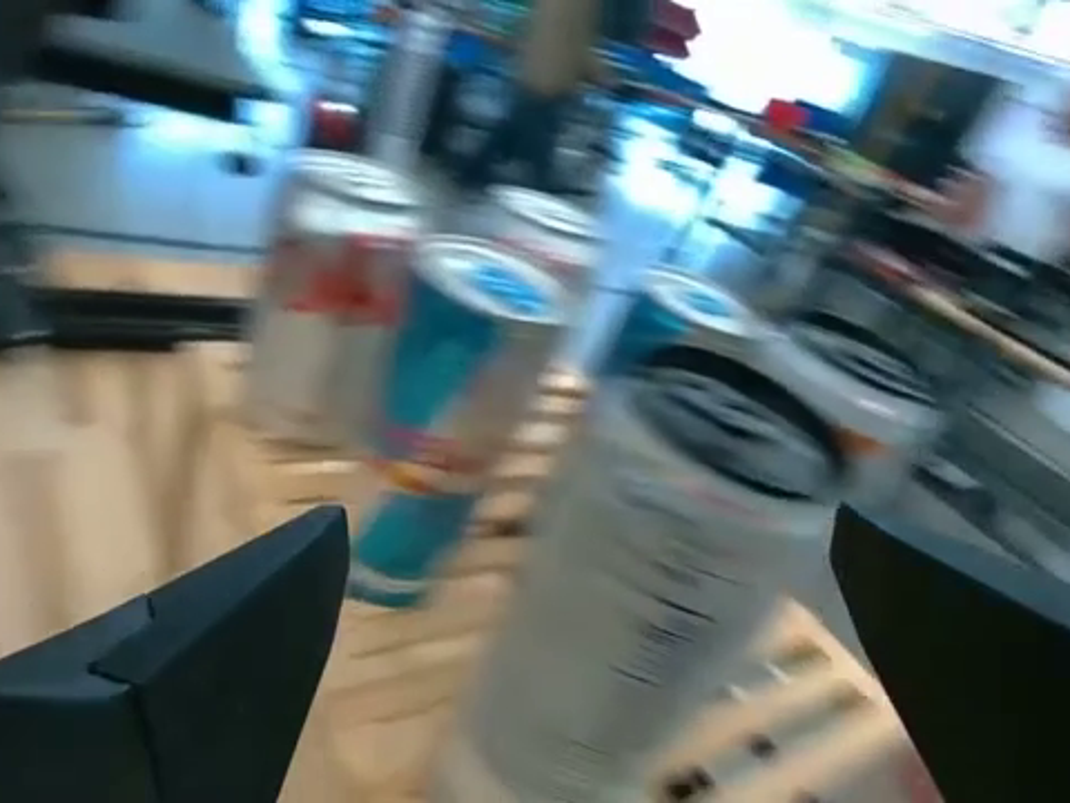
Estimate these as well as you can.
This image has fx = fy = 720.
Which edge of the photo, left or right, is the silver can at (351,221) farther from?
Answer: right
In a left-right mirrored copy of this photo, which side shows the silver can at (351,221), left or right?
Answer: right
